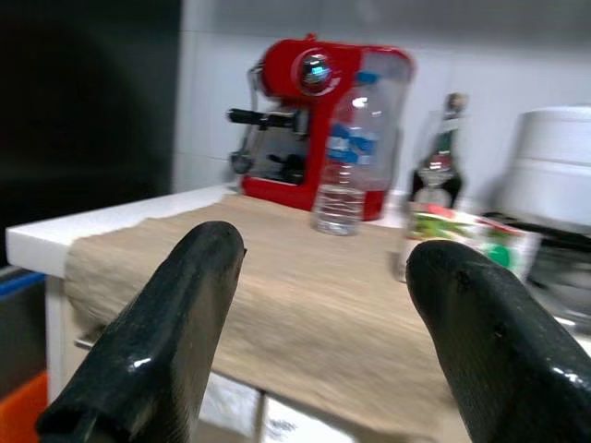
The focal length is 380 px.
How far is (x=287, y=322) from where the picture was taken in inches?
11.12

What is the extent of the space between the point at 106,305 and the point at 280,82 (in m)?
0.429

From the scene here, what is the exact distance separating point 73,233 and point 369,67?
0.447m

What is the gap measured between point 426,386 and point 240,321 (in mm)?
143

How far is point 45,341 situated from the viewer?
43.7cm

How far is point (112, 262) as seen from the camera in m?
0.321

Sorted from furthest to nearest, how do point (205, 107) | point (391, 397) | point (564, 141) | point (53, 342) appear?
point (205, 107)
point (564, 141)
point (53, 342)
point (391, 397)

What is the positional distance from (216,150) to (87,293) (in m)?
0.586

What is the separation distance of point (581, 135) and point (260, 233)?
0.454 meters

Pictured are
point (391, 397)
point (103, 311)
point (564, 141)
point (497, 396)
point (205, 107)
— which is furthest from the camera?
point (205, 107)

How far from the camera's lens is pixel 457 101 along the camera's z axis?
64.9 centimetres

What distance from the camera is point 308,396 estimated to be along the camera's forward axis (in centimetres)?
27.8

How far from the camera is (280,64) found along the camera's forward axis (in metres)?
0.595

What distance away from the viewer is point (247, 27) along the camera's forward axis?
811mm

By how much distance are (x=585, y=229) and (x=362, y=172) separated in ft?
1.068

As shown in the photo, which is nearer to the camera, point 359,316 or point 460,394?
point 460,394

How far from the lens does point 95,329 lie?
35.2 cm

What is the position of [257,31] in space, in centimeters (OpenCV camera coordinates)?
(-8.2, -40.1, 80.8)

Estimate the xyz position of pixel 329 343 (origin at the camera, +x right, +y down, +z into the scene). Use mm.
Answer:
(25, 94, 275)

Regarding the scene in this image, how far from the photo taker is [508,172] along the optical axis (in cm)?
60.6

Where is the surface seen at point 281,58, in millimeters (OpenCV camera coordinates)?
(-22, -251, 593)

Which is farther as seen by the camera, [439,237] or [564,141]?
[564,141]
